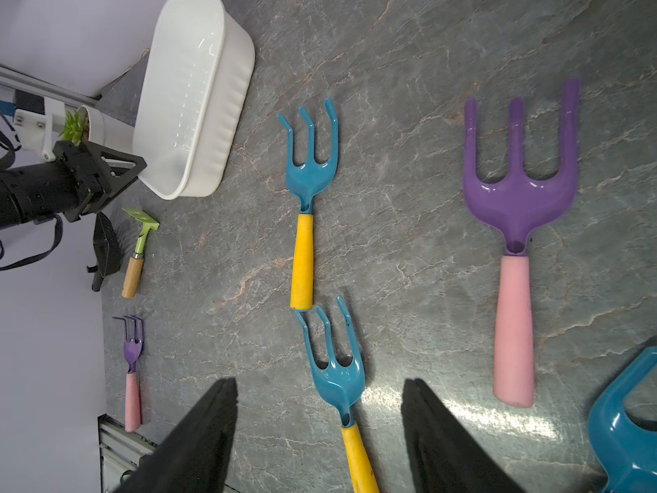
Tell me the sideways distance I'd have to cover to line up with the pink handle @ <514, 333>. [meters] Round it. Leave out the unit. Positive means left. -0.14
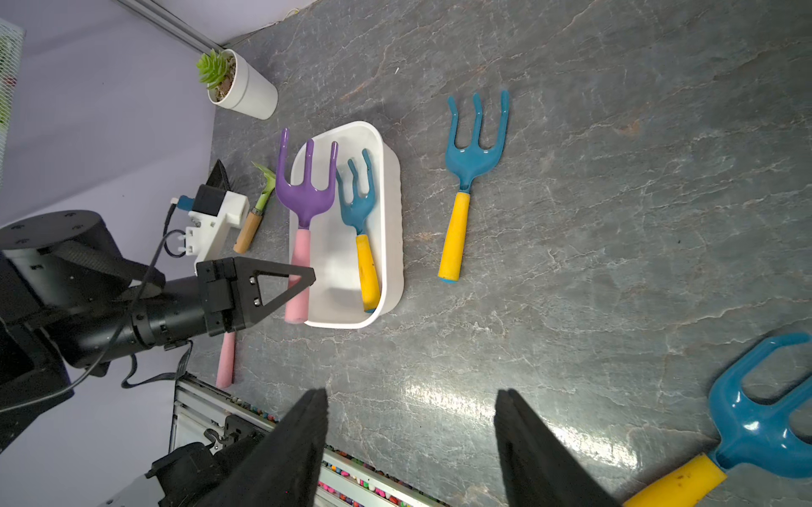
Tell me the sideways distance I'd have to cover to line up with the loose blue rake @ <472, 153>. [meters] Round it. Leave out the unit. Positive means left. -0.08
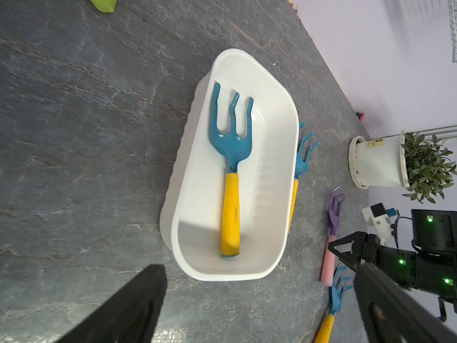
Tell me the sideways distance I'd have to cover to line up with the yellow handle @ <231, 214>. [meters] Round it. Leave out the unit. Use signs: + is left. 0.03
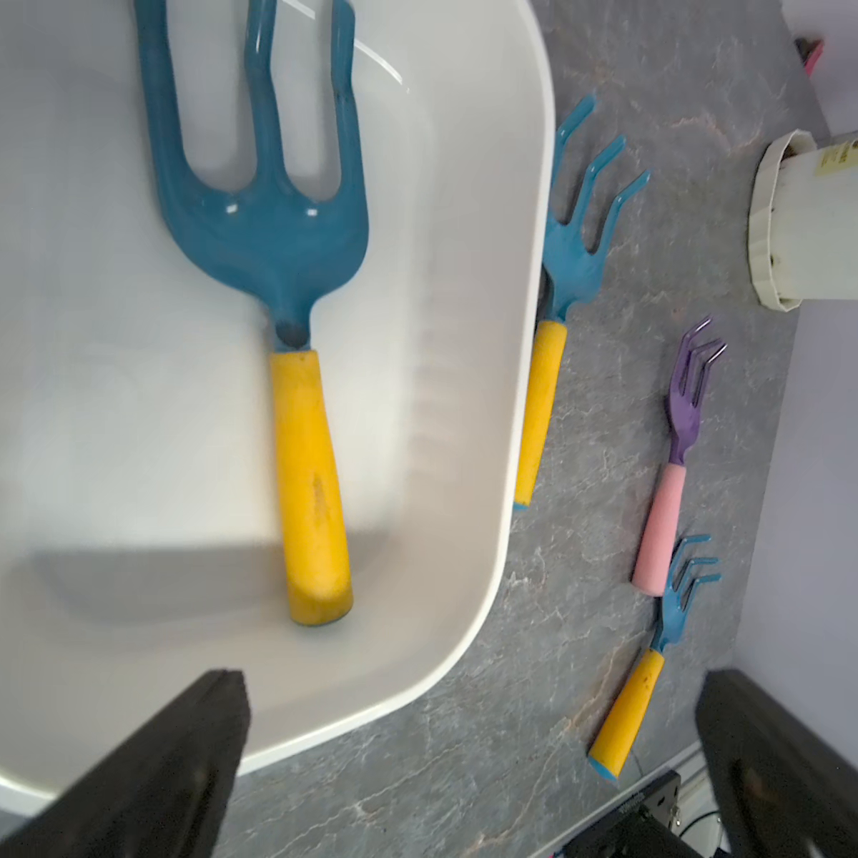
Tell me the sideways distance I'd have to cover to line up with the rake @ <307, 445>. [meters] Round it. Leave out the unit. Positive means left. 0.06
